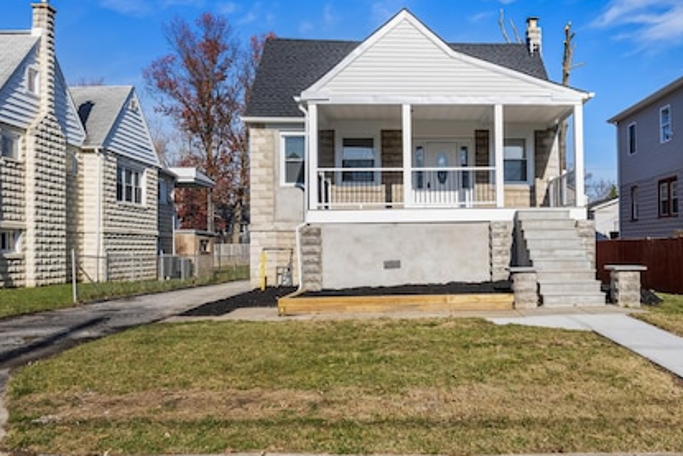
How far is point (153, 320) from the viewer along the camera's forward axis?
11157 millimetres

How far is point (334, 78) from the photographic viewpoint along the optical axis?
14008 mm

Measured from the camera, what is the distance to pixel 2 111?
18.9 metres

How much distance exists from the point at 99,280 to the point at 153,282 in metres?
2.26

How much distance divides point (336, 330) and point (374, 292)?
10.7 ft

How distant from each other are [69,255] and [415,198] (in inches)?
544

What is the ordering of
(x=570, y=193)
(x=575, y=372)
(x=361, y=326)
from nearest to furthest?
(x=575, y=372), (x=361, y=326), (x=570, y=193)

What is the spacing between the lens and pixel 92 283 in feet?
67.6

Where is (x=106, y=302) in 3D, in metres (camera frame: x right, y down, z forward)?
(-5.90, 1.88, 15.55)

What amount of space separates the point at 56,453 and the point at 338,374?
8.37 feet

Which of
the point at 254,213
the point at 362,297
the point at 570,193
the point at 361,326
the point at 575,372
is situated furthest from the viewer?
the point at 254,213

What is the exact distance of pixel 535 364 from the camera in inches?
233

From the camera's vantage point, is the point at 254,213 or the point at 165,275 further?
the point at 165,275

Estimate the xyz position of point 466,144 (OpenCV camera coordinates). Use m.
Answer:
(3.54, -2.37, 15.97)

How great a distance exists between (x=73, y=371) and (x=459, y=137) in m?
11.9

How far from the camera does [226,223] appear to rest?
4816 centimetres

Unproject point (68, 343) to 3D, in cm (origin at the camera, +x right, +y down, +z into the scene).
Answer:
(-384, 164, 880)

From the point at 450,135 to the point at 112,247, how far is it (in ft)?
48.4

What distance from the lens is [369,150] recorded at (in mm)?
16113

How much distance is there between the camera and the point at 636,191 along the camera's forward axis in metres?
23.4

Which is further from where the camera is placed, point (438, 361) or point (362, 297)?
point (362, 297)

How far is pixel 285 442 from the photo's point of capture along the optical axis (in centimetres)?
413

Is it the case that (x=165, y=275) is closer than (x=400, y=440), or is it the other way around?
(x=400, y=440)
